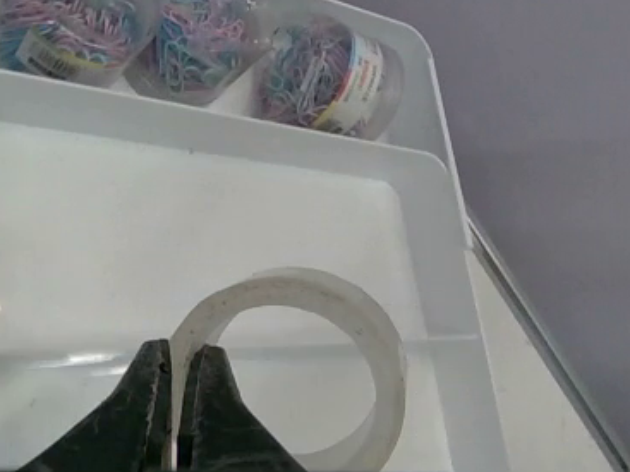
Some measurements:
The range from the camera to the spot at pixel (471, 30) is 454 mm.
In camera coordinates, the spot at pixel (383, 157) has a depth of 375 mm.
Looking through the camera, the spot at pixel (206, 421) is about 94 mm away.
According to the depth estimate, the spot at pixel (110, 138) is 291 mm from the camera.
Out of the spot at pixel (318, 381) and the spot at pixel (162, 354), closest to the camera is the spot at pixel (162, 354).
